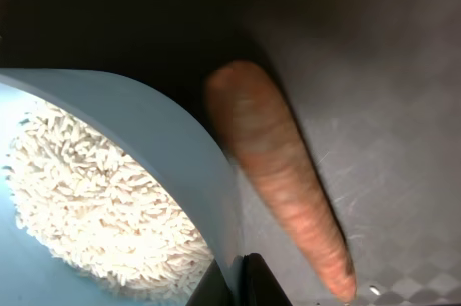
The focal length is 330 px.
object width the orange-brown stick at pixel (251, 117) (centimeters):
2
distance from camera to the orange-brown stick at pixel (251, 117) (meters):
0.11
